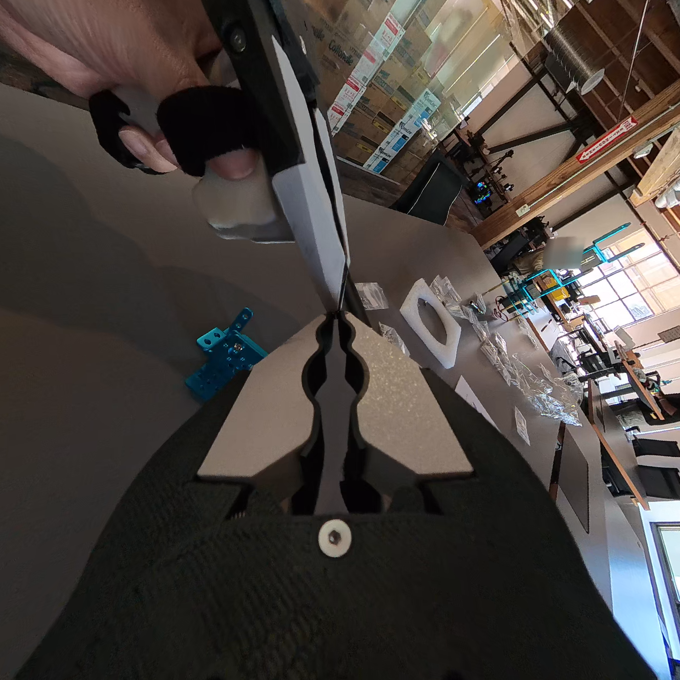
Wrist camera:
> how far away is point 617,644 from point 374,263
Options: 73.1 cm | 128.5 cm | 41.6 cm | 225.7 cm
41.6 cm
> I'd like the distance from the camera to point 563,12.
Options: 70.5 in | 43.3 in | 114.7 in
114.7 in
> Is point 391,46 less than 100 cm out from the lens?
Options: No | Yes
No
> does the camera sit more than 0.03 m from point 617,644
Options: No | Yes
Yes
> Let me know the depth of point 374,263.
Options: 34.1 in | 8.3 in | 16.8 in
16.8 in
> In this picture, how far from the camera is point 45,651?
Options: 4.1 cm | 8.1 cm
4.1 cm
